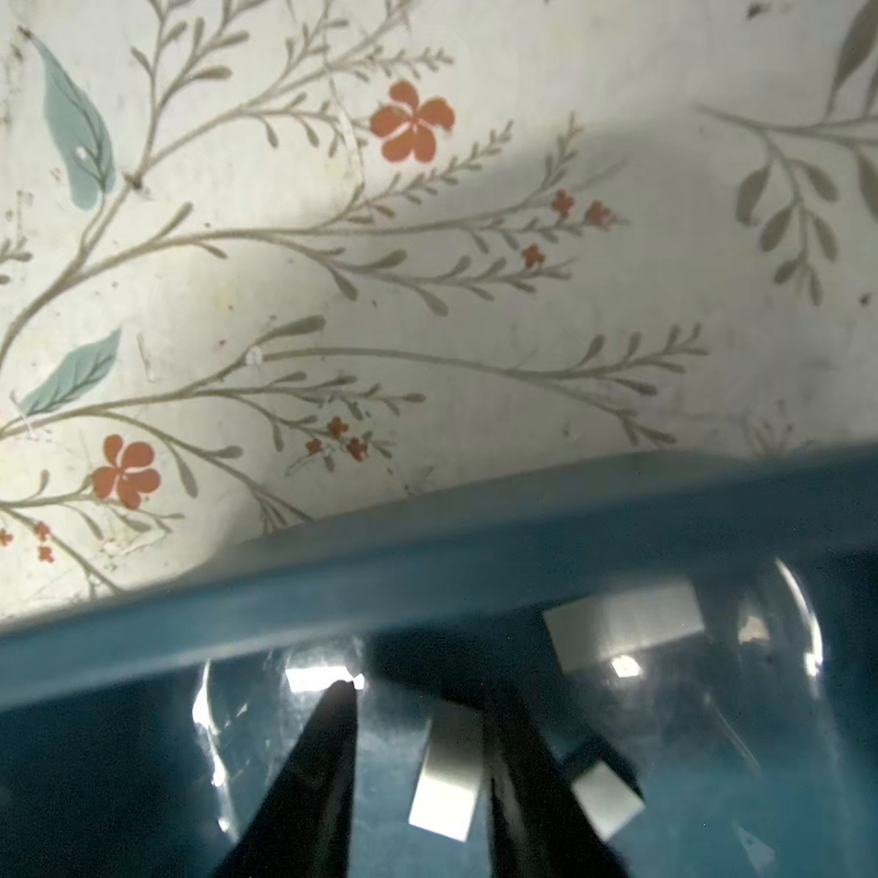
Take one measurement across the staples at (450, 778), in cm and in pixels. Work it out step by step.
Real size: about 2.6 cm
Endpoints: (438, 834), (466, 707)
Size in pixels = sqrt((466 - 438)^2 + (834 - 707)^2) = 130 px
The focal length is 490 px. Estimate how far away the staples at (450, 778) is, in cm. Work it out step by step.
Depth = focal length * real size / size in pixels = 490 * 2.6 / 130 = 9.8 cm
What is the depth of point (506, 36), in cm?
9.0
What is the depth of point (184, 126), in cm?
9.8
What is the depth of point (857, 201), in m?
0.087
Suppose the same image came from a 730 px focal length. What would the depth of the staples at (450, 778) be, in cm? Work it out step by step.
Depth = focal length * real size / size in pixels = 730 * 2.6 / 130 = 14.6 cm
